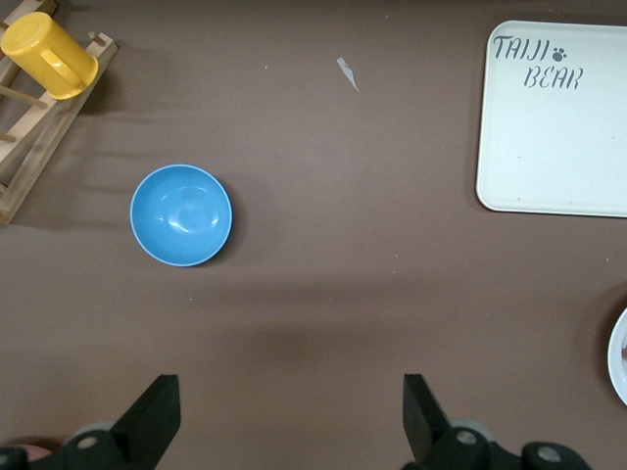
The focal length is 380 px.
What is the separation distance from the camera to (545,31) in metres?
0.534

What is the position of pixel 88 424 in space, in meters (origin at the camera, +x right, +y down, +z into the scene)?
(-0.348, 0.283, 0.574)

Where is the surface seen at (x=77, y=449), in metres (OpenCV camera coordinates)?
(-0.064, 0.056, 0.100)

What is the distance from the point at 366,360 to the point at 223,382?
8.56 inches

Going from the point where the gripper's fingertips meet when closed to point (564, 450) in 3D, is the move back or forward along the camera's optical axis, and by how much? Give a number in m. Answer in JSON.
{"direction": "back", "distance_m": 0.070}

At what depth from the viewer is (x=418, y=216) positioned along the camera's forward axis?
55.2 cm

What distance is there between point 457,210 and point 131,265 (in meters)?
0.483

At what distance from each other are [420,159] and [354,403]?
1.239 ft

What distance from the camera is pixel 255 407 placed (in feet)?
1.879

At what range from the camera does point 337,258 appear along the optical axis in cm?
55.6

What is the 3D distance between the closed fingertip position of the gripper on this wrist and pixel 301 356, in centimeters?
41.8

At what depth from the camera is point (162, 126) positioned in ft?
1.772

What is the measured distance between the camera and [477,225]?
0.554 m

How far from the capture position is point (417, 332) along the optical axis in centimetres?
56.5

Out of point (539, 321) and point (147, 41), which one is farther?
point (539, 321)

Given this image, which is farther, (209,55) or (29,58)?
(209,55)

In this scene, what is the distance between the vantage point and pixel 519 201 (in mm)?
549

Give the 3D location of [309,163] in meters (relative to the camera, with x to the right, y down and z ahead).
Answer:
(-0.011, -0.109, 0.545)

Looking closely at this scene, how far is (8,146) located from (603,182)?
2.665 ft

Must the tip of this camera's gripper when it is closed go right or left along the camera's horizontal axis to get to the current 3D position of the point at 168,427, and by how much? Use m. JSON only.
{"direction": "left", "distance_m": 0.045}

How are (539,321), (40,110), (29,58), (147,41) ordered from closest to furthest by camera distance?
(29,58) < (40,110) < (147,41) < (539,321)

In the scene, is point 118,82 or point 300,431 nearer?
point 118,82

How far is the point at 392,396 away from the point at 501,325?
19.5 cm

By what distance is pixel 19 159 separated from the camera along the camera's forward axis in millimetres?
533

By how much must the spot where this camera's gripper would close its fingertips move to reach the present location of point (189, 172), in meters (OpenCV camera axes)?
(-0.159, -0.151, 0.341)

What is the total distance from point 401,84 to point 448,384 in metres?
0.448

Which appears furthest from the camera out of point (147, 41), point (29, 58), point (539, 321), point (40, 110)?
point (539, 321)
